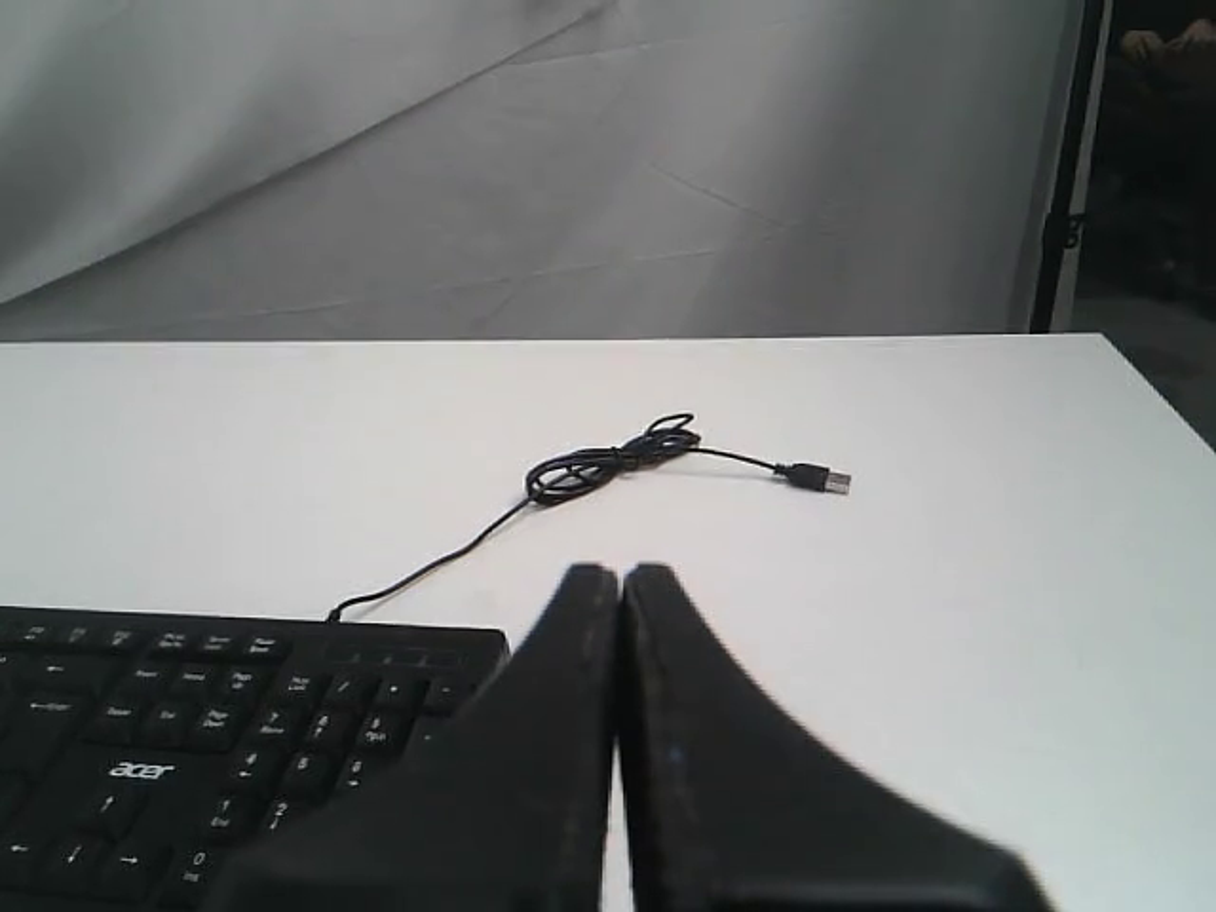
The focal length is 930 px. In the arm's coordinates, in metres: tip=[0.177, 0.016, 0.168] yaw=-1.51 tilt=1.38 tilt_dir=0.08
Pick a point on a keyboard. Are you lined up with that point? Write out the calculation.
Keyboard: at (171, 740)
Where the gripper would land if lowered vertically: below the picture
Error right in the picture ≈ -0.165 m
Error up in the picture ≈ 0.147 m
Picture right, in the arm's axes = (cos(yaw), sin(yaw)) = (cos(-1.51), sin(-1.51)) = (0.061, -0.998)
Picture up, in the arm's axes = (-sin(yaw), cos(yaw)) = (0.998, 0.061)
Move = error right · picture right + error up · picture up = -0.165 · (0.061, -0.998) + 0.147 · (0.998, 0.061) = (0.137, 0.174) m
Target = tip + move = (0.177, 0.016) + (0.137, 0.174) = (0.314, 0.190) m
Length of the move = √(0.137² + 0.174²) = 0.221 m
Lined up (within 0.02 m)? 0.221 ≥ 0.02, so no
